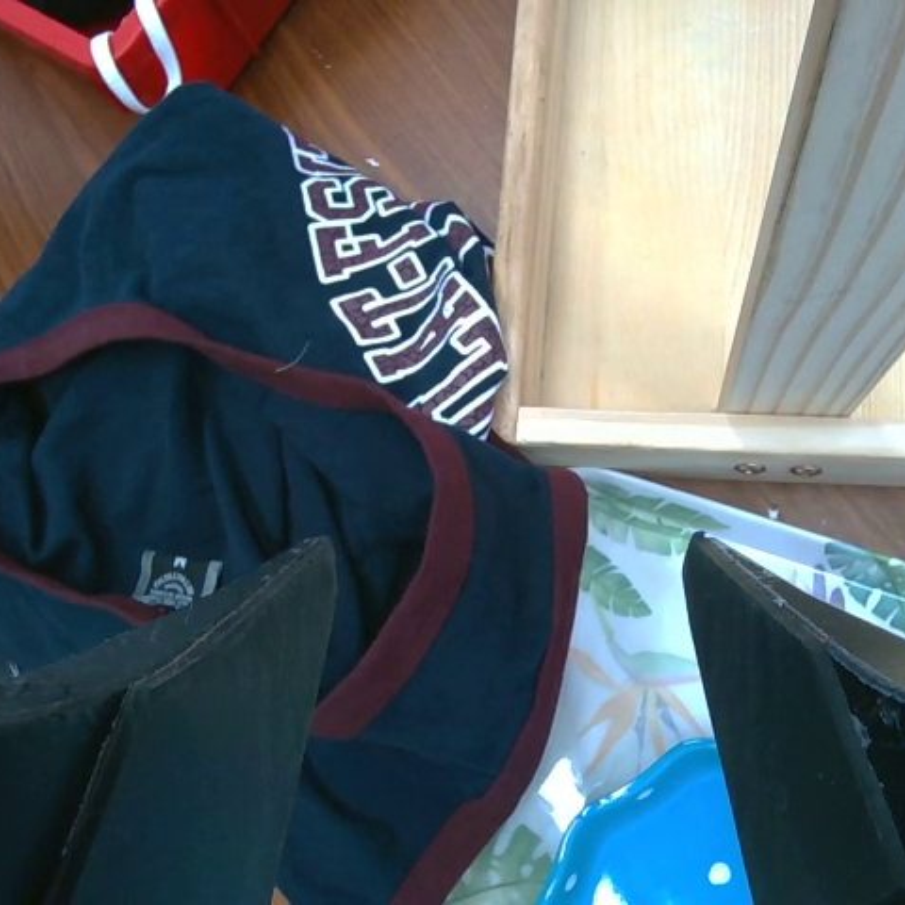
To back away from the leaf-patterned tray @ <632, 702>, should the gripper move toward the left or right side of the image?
Left
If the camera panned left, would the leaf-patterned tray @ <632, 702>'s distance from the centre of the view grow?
Yes
